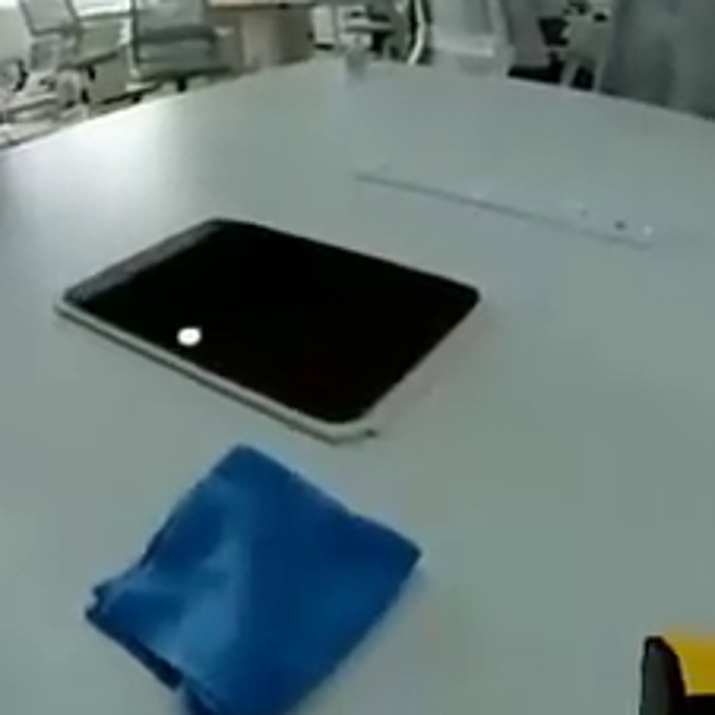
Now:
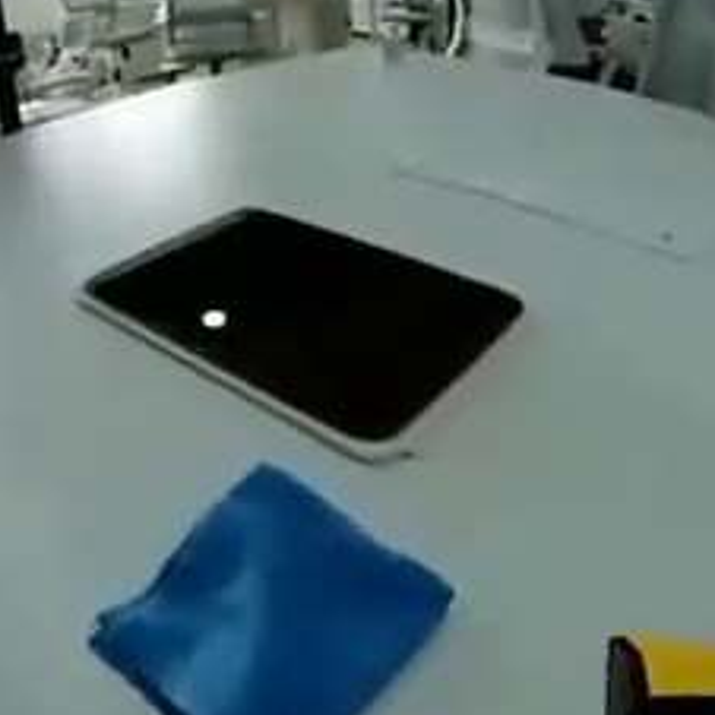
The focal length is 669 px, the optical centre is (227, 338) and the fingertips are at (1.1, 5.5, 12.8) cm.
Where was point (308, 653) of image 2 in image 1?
[289, 612]
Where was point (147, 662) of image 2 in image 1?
[139, 628]
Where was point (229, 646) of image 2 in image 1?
[215, 610]
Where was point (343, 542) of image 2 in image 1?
[319, 513]
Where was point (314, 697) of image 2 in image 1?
[297, 651]
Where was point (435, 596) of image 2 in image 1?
[403, 556]
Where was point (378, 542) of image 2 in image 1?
[350, 512]
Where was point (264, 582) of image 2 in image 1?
[246, 552]
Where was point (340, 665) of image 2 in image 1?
[319, 622]
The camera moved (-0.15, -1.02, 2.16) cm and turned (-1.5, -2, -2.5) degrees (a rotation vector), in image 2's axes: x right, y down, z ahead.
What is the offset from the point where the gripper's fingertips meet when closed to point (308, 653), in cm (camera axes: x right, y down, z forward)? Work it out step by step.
Same point in image 1: (289, 612)
Lens distortion: too large to triangulate
Depth ~ 18.6 cm
Right of the camera ~ 2.5 cm
Down from the camera ~ 9.6 cm
From the fingertips = (right, down, depth) - fingertips = (2.5, 9.6, 18.6) - (1.1, 5.5, 12.8) = (1.4, 4.1, 5.8) cm
Would closing now pinch that exact spot? no
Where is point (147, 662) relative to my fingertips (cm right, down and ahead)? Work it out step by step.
Same point in image 1: (139, 628)
Lens distortion: too large to triangulate
Depth ~ 19.4 cm
Right of the camera ~ -2.6 cm
Down from the camera ~ 10.3 cm
From the fingertips = (right, down, depth) - fingertips = (-2.6, 10.3, 19.4) - (1.1, 5.5, 12.8) = (-3.7, 4.8, 6.6) cm
Would closing now pinch that exact spot? no
